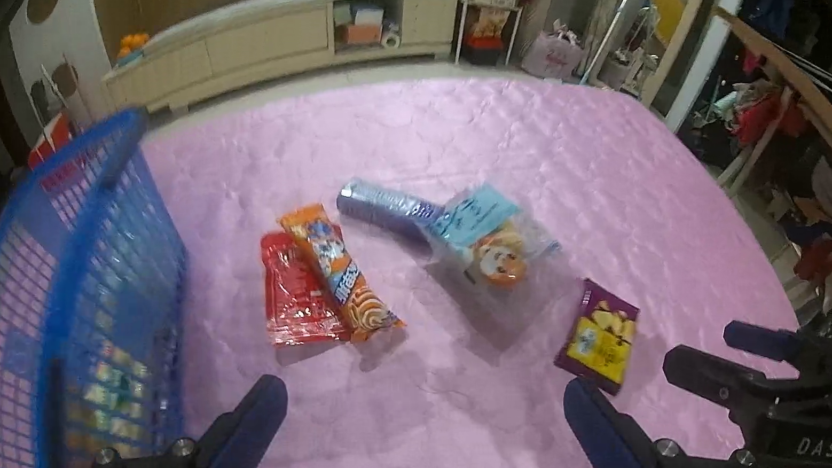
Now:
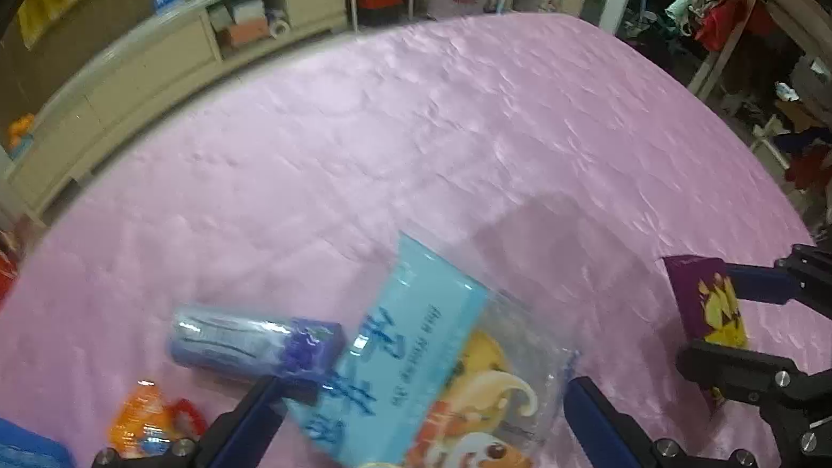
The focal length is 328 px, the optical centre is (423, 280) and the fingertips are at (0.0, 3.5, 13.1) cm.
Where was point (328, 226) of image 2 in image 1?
[437, 174]
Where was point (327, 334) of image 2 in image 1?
[437, 207]
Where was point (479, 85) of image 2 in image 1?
[541, 129]
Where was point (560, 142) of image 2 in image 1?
[582, 173]
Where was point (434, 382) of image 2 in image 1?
[489, 227]
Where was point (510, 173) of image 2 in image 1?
[547, 179]
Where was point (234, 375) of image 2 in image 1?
[376, 217]
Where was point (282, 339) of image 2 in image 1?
[413, 203]
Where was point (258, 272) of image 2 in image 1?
[397, 181]
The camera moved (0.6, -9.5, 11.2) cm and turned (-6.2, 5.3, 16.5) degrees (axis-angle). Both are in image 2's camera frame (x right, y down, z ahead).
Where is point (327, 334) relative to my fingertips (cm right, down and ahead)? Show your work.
In image 1: (437, 207)
Lens distortion: small
Without the rotation = (437, 207) rotated by (6.2, -5.3, -16.5) degrees = (380, 172)
Parallax in y = 172 - 334 = -162 px
Pixels from centre = 172 - 280 = -108 px
Depth = (focal length × move down - pixels from centre × move ahead) / parallax = (328 × (-9.5) - (-108) × 11.2) / (-162) = (-3116 - (-1209.6)) / (-162) = -1906.4 / (-162) = 11.8 cm
Right of the camera ≈ -3.6 cm
Down from the camera ≈ 2.0 cm
From the fingertips = (right, down, depth) - fingertips = (-3.6, 2.0, 11.8) - (0.0, 3.5, 13.1) = (-3.6, -1.5, -1.3) cm
Between the fingers? maybe
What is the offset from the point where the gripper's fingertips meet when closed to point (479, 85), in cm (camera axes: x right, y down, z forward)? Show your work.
In image 1: (541, 129)
Lens distortion: too large to triangulate
Estimated depth ≈ 21.7 cm
Right of the camera ≈ 4.3 cm
Down from the camera ≈ -15.0 cm
From the fingertips = (right, down, depth) - fingertips = (4.3, -15.0, 21.7) - (0.0, 3.5, 13.1) = (4.3, -18.5, 8.6) cm
Between the fingers? no
